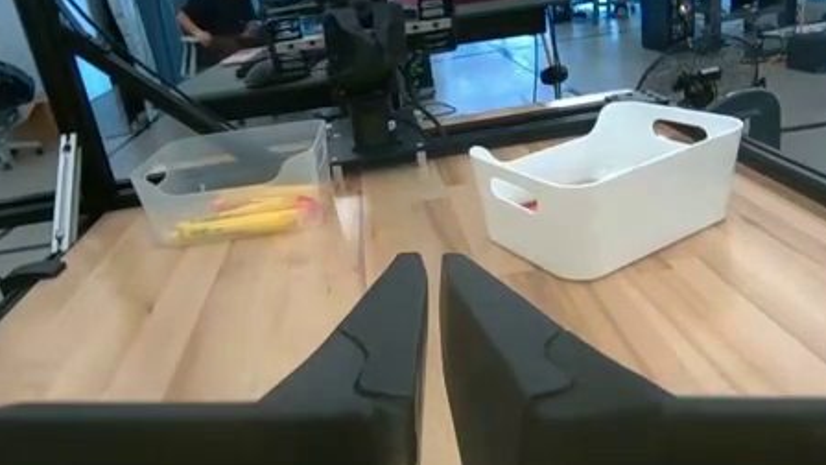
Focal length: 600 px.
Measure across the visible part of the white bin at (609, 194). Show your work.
True size ~ 20.9 cm
Opposite edges: (487, 228), (738, 148)
Size in pixels = sqrt((738 - 487)**2 + (228 - 148)**2) = 263 px
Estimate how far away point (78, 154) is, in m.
0.725
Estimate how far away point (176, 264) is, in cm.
58.4
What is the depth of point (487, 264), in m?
0.489
